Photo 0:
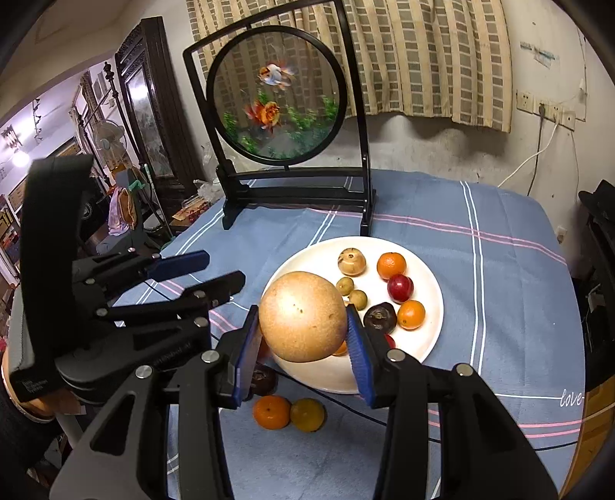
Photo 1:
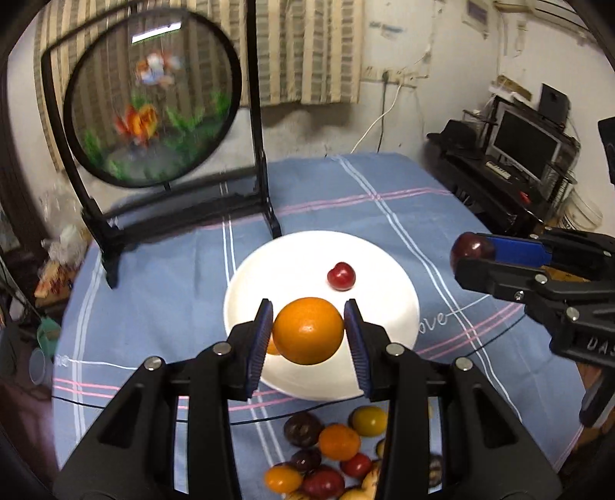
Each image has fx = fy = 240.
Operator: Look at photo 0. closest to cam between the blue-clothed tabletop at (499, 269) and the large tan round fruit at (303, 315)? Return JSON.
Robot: {"answer": "large tan round fruit"}
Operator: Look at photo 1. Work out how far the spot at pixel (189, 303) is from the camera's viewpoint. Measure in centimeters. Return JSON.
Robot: {"answer_cm": 31.4}
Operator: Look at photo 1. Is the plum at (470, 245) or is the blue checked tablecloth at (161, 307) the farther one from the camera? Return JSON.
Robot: {"answer": "blue checked tablecloth"}
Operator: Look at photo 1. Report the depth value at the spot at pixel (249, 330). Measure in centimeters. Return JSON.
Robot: {"answer_cm": 9.2}
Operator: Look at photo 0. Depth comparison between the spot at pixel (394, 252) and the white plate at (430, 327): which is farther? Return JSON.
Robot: {"answer": "spot at pixel (394, 252)"}
